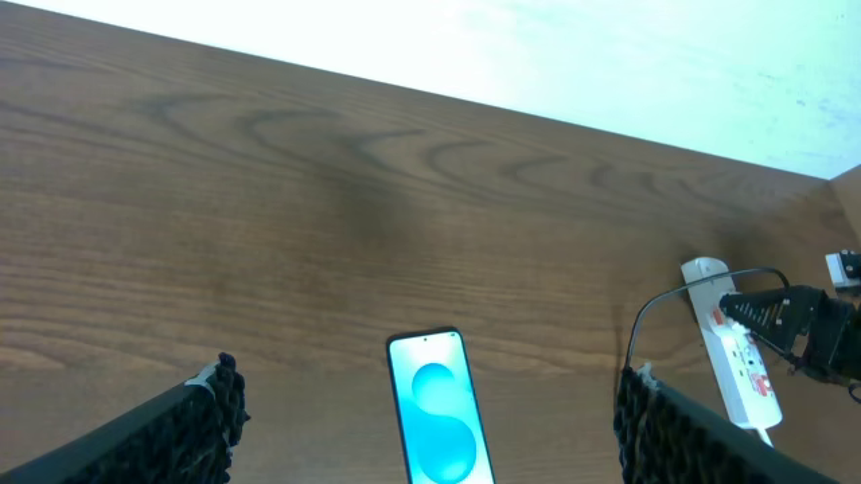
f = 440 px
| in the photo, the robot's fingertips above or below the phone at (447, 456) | above |
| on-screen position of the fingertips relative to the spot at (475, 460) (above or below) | above |
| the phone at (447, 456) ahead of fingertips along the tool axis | 18.8 cm |
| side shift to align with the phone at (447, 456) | right by 1.2 cm |
